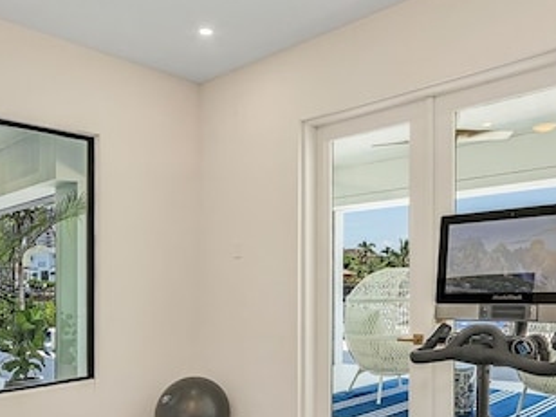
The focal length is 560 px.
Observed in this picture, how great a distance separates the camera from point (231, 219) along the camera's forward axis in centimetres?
433

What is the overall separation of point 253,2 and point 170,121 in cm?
140

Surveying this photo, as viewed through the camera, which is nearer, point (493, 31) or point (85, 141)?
point (493, 31)

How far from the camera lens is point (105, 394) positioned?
385 centimetres

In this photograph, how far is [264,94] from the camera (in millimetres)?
4204

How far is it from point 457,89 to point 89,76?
8.08ft

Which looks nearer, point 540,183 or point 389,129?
point 540,183

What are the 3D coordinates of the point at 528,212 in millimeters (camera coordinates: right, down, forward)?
(1175, 23, 2665)

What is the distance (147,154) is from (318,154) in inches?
51.8

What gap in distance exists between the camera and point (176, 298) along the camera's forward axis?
4.39 meters

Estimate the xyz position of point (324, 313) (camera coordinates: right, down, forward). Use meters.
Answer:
(0.32, 0.74, 3.87)

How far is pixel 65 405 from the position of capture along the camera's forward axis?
3624 millimetres

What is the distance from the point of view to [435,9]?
331 centimetres

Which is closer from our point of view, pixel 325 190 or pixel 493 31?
pixel 493 31

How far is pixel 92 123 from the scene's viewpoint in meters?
4.00

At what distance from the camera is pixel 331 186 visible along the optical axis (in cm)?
393

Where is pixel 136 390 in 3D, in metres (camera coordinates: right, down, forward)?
(-1.05, 1.35, 4.04)

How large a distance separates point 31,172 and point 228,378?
2.04 meters

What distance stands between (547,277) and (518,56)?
116 centimetres

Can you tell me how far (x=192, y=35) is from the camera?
382cm

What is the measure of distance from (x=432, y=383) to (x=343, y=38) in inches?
88.1
